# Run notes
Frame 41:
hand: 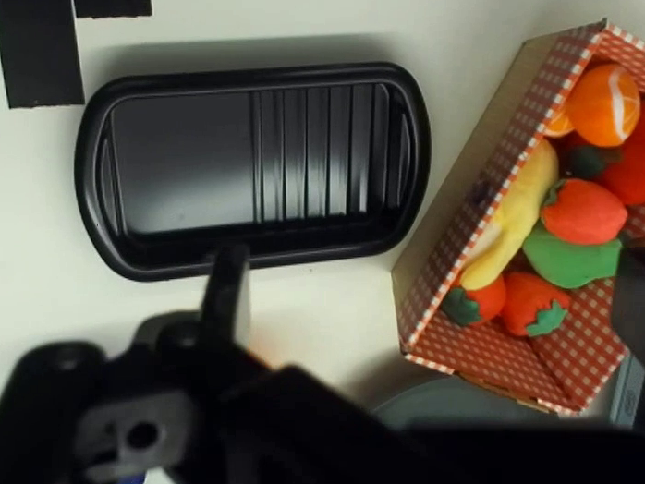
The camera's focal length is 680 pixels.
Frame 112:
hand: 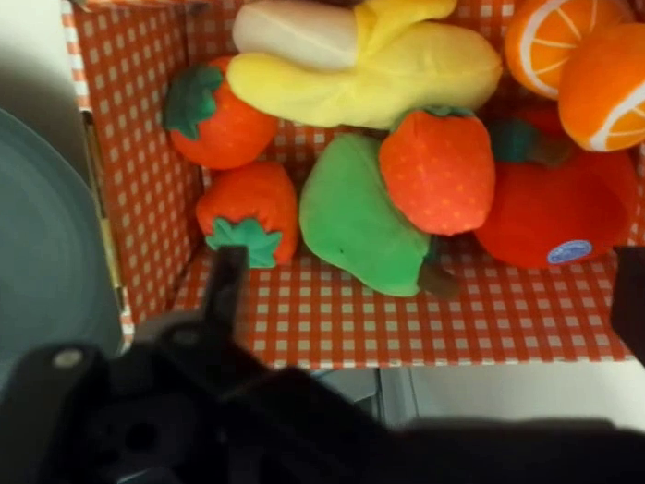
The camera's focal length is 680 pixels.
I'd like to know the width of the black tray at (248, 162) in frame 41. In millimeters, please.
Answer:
150 mm.
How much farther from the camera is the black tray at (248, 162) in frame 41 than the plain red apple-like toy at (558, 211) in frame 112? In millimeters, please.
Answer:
216 mm.
